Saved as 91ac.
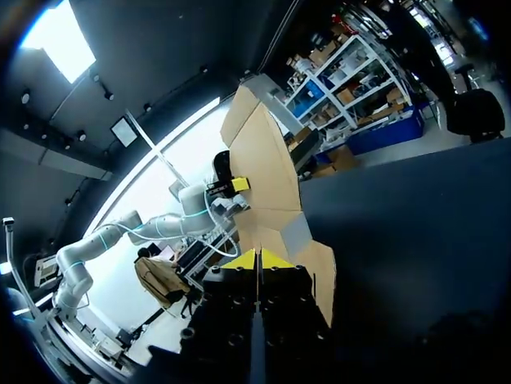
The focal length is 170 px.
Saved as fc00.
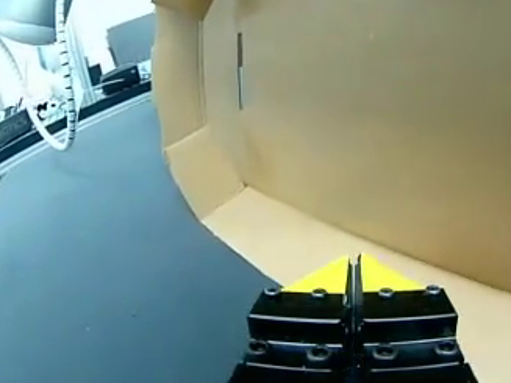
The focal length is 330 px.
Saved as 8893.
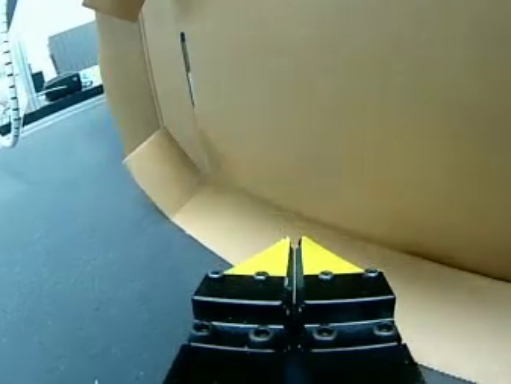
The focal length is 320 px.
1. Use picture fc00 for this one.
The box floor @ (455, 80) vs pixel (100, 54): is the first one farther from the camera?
no
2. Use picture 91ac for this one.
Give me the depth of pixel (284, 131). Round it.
Pixel (284, 131) is at a depth of 3.6 m.
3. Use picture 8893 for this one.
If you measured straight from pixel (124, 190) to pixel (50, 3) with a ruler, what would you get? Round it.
The Euclidean distance from pixel (124, 190) to pixel (50, 3) measures 3.2 m.
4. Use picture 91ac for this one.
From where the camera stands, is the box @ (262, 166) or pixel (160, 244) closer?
Comparing the box @ (262, 166) and pixel (160, 244), the smaller distance from the camera belongs to the box @ (262, 166).
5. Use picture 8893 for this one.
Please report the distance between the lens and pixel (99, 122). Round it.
Pixel (99, 122) appears at a camera distance of 0.4 m.
